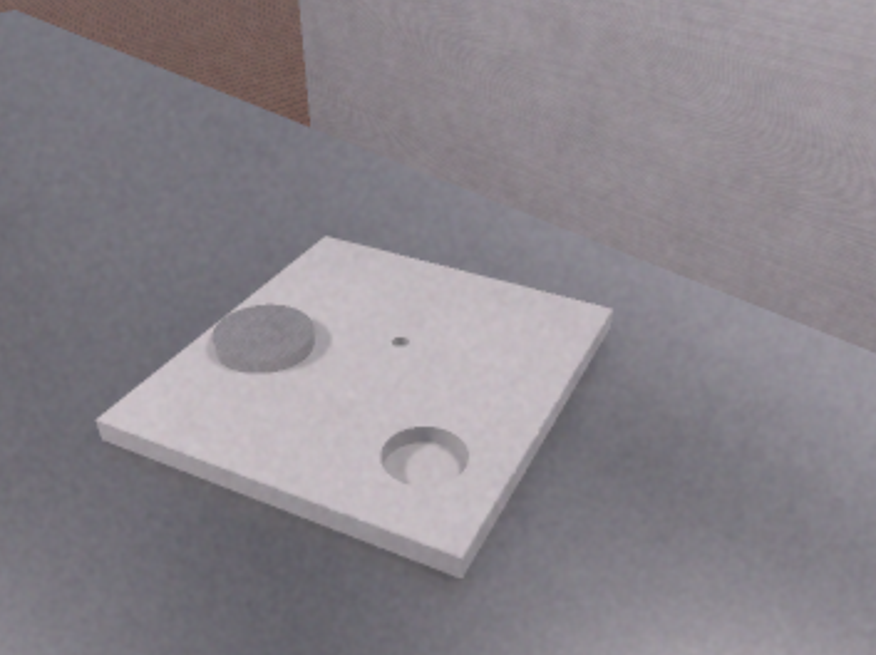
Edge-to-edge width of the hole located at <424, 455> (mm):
32
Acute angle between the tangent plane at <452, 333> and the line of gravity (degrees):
90
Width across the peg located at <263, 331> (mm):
42
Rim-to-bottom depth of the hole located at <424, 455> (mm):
8
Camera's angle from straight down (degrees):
56
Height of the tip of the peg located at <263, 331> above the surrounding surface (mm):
6
